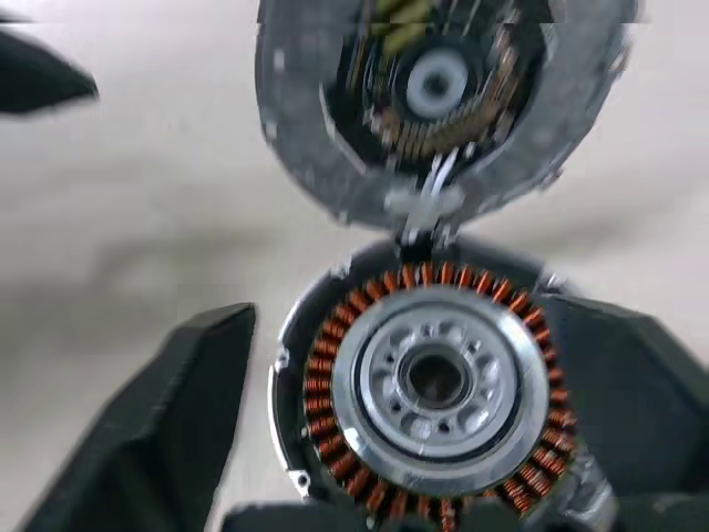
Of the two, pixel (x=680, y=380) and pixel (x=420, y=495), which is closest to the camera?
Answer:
pixel (x=680, y=380)
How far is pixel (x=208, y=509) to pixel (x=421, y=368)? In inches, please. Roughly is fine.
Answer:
3
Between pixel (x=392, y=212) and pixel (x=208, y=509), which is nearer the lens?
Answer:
pixel (x=208, y=509)
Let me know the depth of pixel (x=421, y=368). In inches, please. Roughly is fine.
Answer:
5
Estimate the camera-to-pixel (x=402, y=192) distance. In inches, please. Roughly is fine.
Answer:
5
